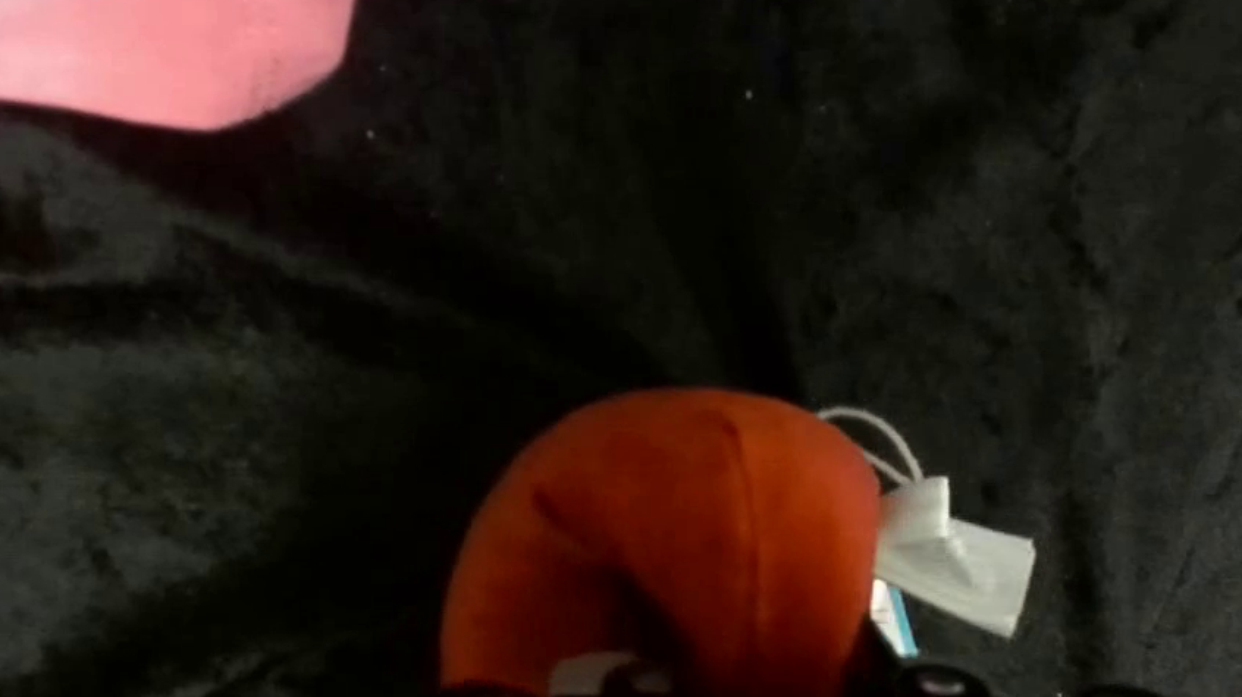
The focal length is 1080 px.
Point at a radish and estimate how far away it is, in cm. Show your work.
Pixel: (689, 526)
Endpoints: (494, 488), (853, 649)
Apparent size = sqrt((853 - 494)^2 + (649 - 488)^2) = 393 px
True size: about 5.7 cm
Distance = focal length * true size / apparent size = 1080 * 5.7 / 393 = 15.7 cm
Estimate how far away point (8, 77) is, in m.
0.15
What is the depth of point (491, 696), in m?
0.12
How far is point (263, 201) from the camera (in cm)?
17.9
